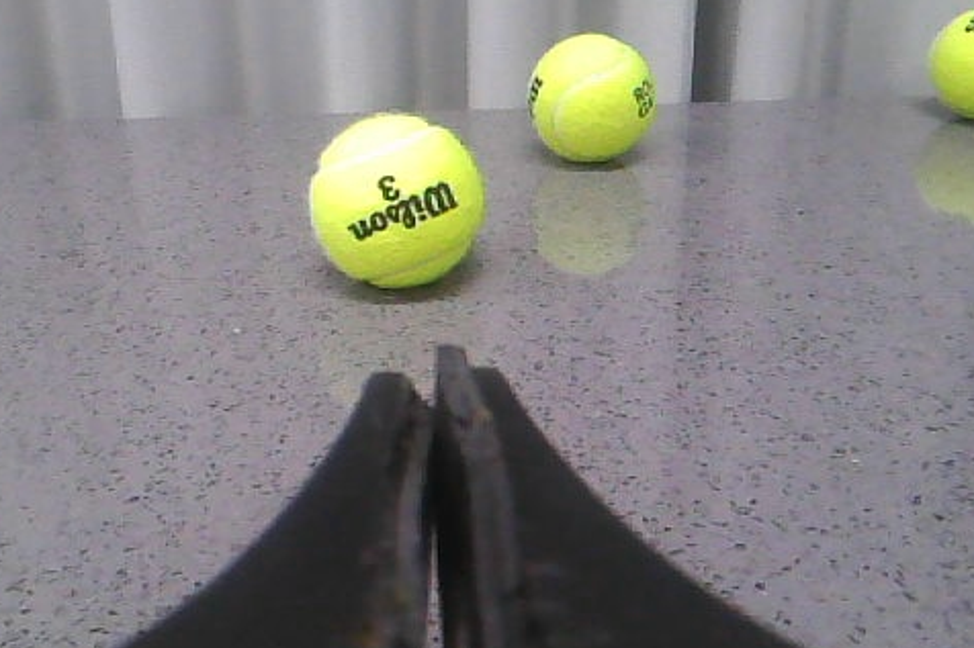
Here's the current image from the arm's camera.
Ignore everything else; how wide is the Wilson-marked ball? -> 6.6 centimeters
Tell me the distance from the camera to the Wilson-marked ball. -> 36.5 centimeters
